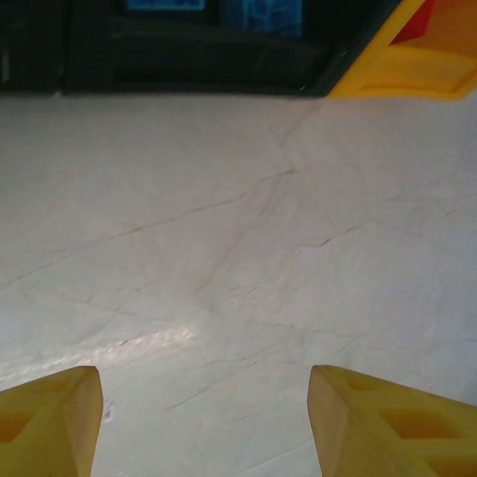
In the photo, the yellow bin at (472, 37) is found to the right of the gripper.
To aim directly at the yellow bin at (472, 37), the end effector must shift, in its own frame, up.
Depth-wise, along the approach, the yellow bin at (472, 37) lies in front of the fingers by 0.18 m.
